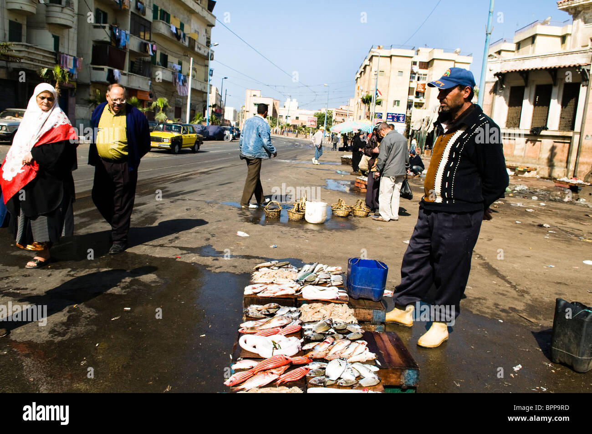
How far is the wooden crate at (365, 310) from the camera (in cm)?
374.8
